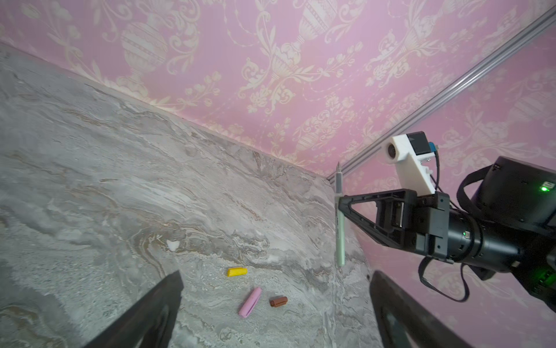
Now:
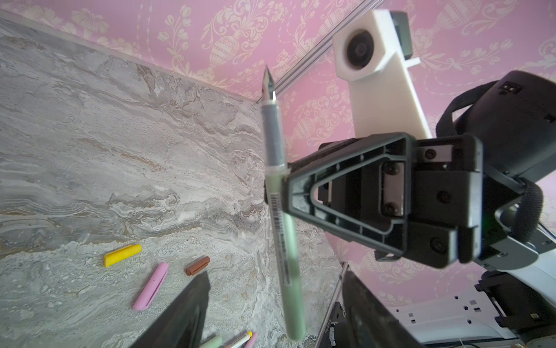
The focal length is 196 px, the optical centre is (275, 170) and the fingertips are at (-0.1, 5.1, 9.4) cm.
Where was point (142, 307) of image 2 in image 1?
[244, 315]
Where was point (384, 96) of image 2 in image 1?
[410, 173]
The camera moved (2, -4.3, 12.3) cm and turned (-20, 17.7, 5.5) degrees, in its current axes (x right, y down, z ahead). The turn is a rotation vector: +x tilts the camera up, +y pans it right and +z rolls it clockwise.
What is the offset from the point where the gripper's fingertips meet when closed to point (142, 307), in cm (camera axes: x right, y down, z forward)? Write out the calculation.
Same point in image 1: (244, 315)
Lens distortion: small
Corrected for the turn = (244, 315) rotated by (20, -17.7, -5.5) degrees = (198, 240)
Parallax in y = 240 - 307 = -67 px
Pixels from centre = 240 - 170 = 70 px
Depth = (focal length × move down - pixels from centre × move ahead) / parallax = (196 × (-4.3) - 70 × 12.3) / (-67) = (-842.8 - 861) / (-67) = -1703.8 / (-67) = 25.4 cm
Right of the camera ≈ -17.4 cm
Down from the camera ≈ 16.6 cm
From the fingertips = (right, down, depth) - fingertips = (-17.4, 16.6, 25.4) - (-0.1, 5.1, 9.4) = (-17.3, 11.5, 16.0) cm
If I closed now, would that point be between the fingertips? no
